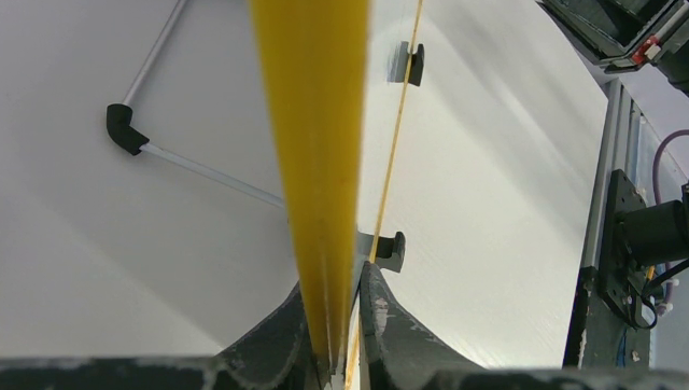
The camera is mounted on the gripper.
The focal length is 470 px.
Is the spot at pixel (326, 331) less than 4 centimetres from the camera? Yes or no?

No.

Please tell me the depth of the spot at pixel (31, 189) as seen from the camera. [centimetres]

19.0 centimetres.

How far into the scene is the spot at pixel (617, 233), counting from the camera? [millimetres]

494 millimetres.

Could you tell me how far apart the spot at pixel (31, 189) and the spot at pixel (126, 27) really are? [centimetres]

9.8 centimetres.

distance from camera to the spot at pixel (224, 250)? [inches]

9.1 inches.

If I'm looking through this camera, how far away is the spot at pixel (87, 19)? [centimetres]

22.9 centimetres.

